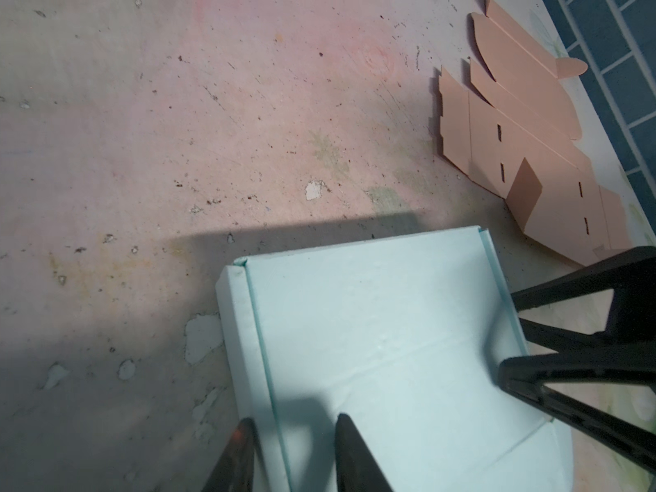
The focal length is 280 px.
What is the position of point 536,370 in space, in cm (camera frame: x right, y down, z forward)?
(9.0, 5.1, 13.0)

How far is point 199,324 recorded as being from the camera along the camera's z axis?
11.9 centimetres

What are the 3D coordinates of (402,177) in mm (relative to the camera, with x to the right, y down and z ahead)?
(53, -47, 221)

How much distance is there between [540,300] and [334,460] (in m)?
0.15

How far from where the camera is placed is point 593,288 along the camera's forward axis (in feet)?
0.55

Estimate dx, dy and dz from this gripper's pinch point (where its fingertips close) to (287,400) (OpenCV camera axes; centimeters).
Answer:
(-0.1, -0.9, 0.0)

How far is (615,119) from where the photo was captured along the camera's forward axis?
536 mm

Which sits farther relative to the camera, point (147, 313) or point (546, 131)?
point (546, 131)

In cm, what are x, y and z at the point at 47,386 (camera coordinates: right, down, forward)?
(-10.4, 4.8, 8.6)

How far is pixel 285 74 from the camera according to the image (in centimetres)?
19.2

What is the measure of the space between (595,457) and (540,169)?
256mm

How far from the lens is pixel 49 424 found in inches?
3.27

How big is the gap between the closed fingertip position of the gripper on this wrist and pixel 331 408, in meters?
0.02

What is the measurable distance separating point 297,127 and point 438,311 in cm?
13.2

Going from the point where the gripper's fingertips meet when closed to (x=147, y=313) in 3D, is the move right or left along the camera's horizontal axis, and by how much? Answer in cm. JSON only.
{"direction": "left", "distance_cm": 6.6}

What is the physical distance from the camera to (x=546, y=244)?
29.0 cm

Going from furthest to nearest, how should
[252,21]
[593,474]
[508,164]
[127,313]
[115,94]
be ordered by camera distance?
[508,164] → [593,474] → [252,21] → [115,94] → [127,313]

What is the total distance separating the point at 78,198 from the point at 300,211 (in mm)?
107

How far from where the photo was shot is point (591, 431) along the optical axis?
128 millimetres

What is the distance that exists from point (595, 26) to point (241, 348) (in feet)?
2.41

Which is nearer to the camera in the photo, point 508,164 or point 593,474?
point 593,474

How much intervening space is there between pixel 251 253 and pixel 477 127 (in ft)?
0.85

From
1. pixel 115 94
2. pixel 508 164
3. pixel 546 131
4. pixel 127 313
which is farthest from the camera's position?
pixel 546 131

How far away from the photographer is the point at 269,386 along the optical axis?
0.09 meters

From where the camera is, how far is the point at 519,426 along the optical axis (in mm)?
145

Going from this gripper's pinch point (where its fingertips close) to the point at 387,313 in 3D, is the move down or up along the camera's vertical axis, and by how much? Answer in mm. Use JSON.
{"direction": "up", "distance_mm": 30}
